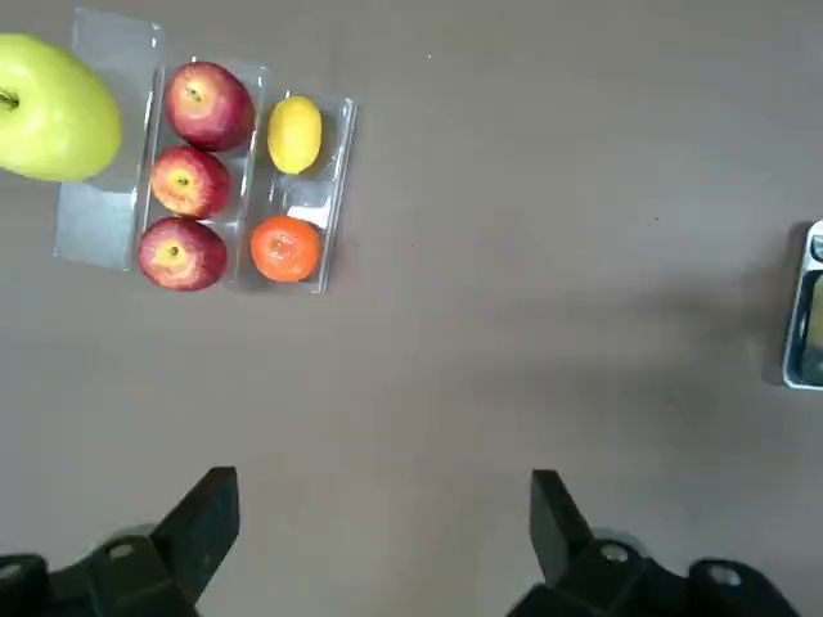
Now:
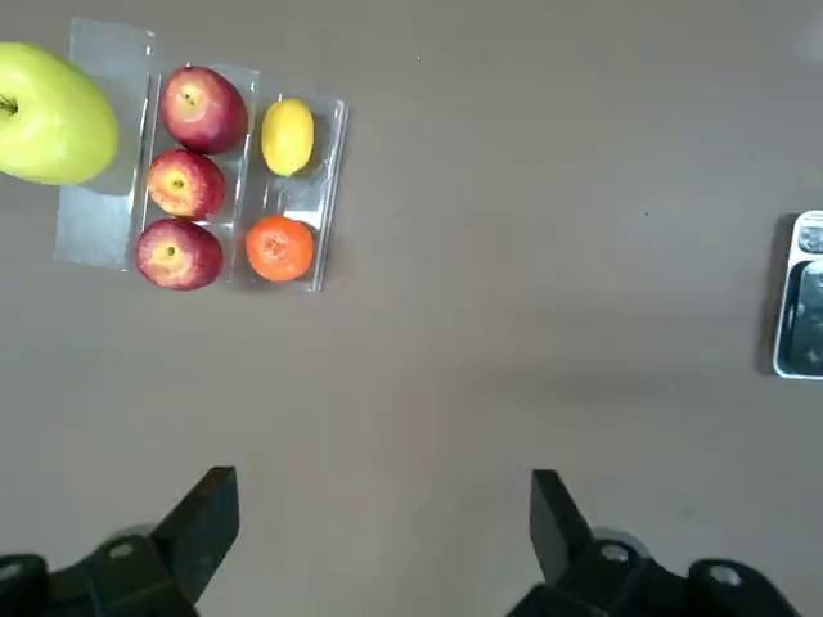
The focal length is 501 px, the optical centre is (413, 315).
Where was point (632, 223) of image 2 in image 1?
[643, 228]
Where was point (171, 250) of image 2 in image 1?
[174, 249]
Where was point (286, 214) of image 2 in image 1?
[291, 213]
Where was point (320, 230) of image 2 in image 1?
[327, 230]
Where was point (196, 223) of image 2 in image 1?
[200, 222]
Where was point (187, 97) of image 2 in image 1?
[193, 92]
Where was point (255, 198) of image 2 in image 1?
[260, 197]
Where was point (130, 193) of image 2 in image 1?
[133, 191]
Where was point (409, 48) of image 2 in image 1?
[420, 46]
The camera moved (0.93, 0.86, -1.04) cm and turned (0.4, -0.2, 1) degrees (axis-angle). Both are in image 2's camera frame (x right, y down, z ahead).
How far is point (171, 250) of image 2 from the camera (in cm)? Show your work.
Match in image 1: (174, 249)
Lens distortion: small
Without the rotation = (174, 249) rotated by (-0.4, 0.2, -1) degrees = (175, 257)
Parallax in y = 257 - 250 = 7 px, too small to triangulate
Depth ~ 49.7 cm
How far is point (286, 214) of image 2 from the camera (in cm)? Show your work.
Match in image 1: (291, 213)
Lens distortion: small
Without the rotation = (291, 213) rotated by (-0.4, 0.2, -1) degrees = (291, 219)
Parallax in x = 291 - 286 = 5 px, too small to triangulate
Depth ~ 62.4 cm
